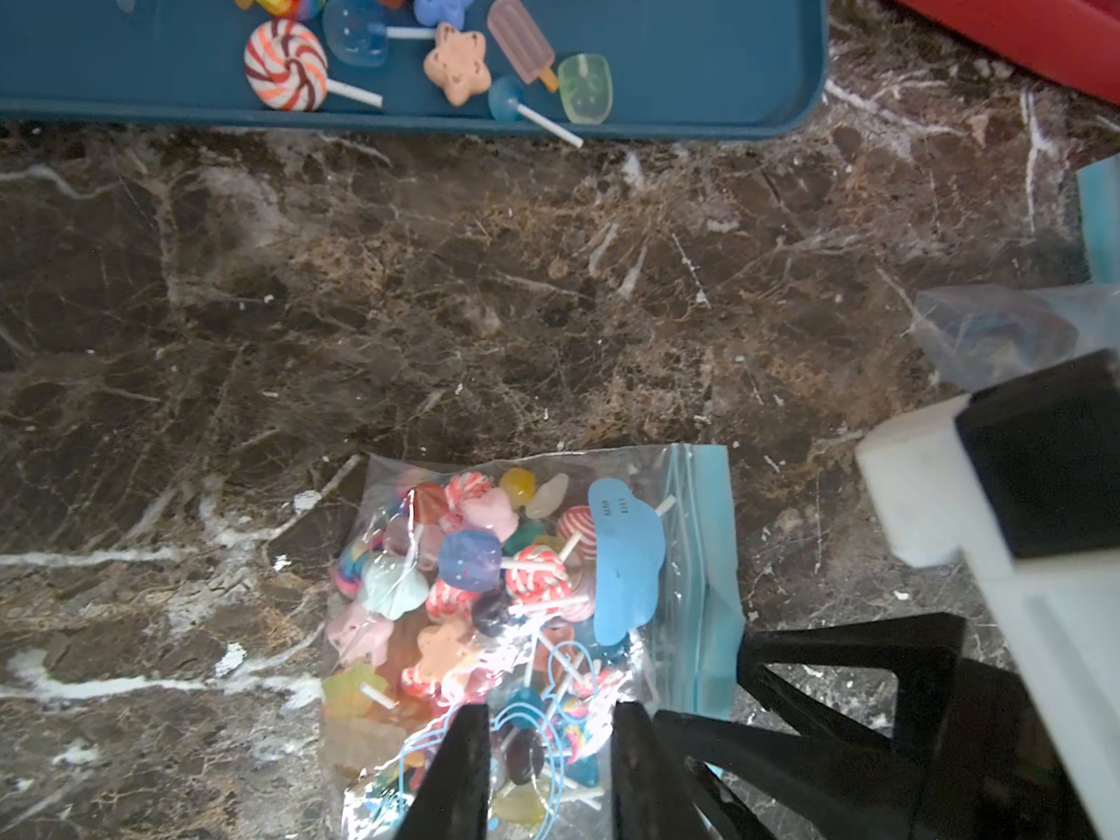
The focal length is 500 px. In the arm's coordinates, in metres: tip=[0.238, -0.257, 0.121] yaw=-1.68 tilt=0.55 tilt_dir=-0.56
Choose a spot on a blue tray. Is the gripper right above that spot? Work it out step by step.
Blue tray: pixel (721, 66)
Spot straight below the gripper: (487, 611)
Gap right in the image ≈ 0.105 m
Gap up in the image ≈ 0.208 m
Image right, in the arm's axes = (cos(yaw), sin(yaw)) = (cos(-1.68), sin(-1.68)) = (-0.109, -0.994)
Image up, in the arm's axes = (-sin(yaw), cos(yaw)) = (0.994, -0.109)
Move = gap right × image right + gap up × image up = 0.105 × (-0.109, -0.994) + 0.208 × (0.994, -0.109) = (0.195, -0.127) m
New position = tip + move = (0.238, -0.257) + (0.195, -0.127) = (0.433, -0.384) m
Length of the move = √(0.195² + (-0.127)²) = 0.233 m
Lined up (within 0.02 m)? 0.233 ≥ 0.02, so no
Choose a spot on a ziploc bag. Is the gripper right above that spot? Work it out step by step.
Ziploc bag: pixel (447, 630)
Spot straight below the gripper: (487, 611)
Gap right in the image ≈ -0.013 m
Gap up in the image ≈ -0.006 m
Image right, in the arm's axes = (cos(yaw), sin(yaw)) = (cos(-1.68), sin(-1.68)) = (-0.109, -0.994)
Image up, in the arm's axes = (-sin(yaw), cos(yaw)) = (0.994, -0.109)
Move = gap right × image right + gap up × image up = -0.013 × (-0.109, -0.994) + (-0.006) × (0.994, -0.109) = (-0.005, 0.014) m
New position = tip + move = (0.238, -0.257) + (-0.005, 0.014) = (0.233, -0.243) m
Length of the move = √((-0.005)² + 0.014²) = 0.015 m
Lined up (within 0.02 m)? 0.015 < 0.02, so yes
